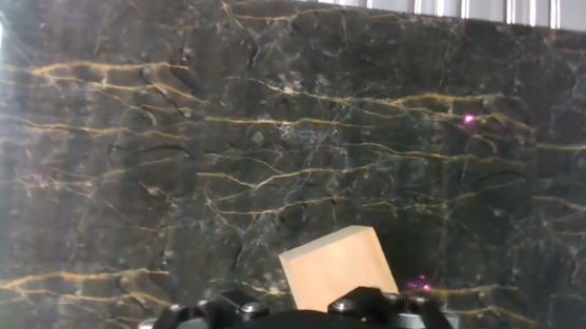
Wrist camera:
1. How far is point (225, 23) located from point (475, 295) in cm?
28.0
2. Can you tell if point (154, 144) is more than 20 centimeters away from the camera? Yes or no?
yes
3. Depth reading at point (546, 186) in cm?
37.4
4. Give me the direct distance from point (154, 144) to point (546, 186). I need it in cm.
30.4
